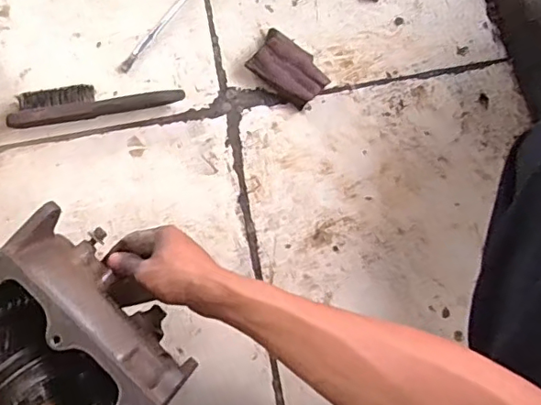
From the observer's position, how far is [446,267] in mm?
695

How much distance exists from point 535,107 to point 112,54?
0.585 meters

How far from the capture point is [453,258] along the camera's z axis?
27.41 inches

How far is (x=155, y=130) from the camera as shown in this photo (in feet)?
2.341

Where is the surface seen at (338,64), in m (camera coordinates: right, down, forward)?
(0.093, -0.196, 0.736)

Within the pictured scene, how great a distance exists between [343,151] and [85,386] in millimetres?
409

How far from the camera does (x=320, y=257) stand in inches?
27.41

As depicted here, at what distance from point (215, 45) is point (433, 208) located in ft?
1.215

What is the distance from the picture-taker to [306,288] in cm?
69.1

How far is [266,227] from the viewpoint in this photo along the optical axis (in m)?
0.702

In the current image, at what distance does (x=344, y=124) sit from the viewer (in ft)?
2.364

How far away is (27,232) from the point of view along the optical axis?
1.637 feet

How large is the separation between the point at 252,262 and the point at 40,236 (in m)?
0.272

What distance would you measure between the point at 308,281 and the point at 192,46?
14.13 inches

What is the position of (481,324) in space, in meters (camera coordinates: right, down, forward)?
(0.166, 0.093, 0.454)

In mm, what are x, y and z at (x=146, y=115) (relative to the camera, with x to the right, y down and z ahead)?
(-173, -122, 719)

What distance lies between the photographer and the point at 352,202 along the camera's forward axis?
0.708 meters

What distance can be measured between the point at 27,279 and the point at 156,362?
13.7 cm
